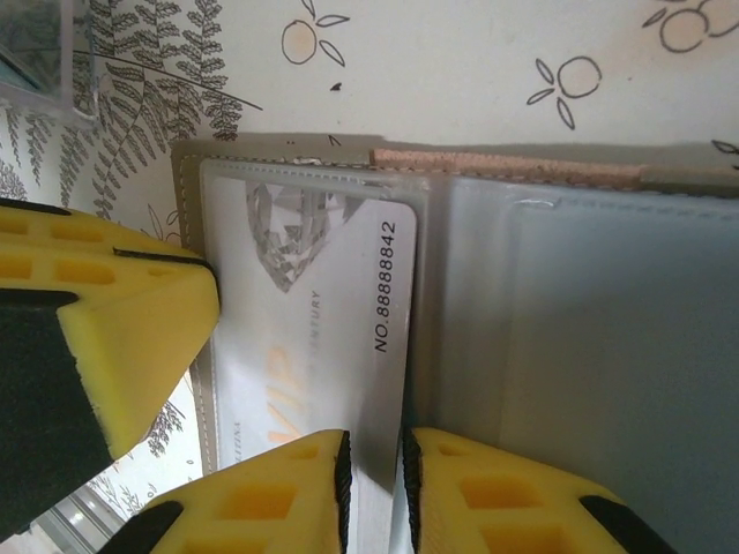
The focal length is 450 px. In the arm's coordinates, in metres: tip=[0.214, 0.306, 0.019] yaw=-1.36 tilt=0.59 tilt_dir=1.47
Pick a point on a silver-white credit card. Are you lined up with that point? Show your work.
Silver-white credit card: at (318, 335)
Where the gripper would land: (378, 448)
Offset right in the image: about -0.015 m
Offset up in the image: about 0.023 m
Image right, in the arm's axes = (cos(yaw), sin(yaw)) = (cos(-1.36), sin(-1.36)) = (0.209, -0.978)
Image up, in the arm's axes = (-sin(yaw), cos(yaw)) = (0.978, 0.209)
Move = offset right * image right + offset up * image up = -0.015 * (0.209, -0.978) + 0.023 * (0.978, 0.209) = (0.019, 0.019) m
New position = tip + move = (0.214, 0.306) + (0.019, 0.019) = (0.233, 0.325) m
Length of the move = sqrt(0.019^2 + 0.019^2) = 0.027 m
Lined up (within 0.02 m)? 0.027 >= 0.02, so no
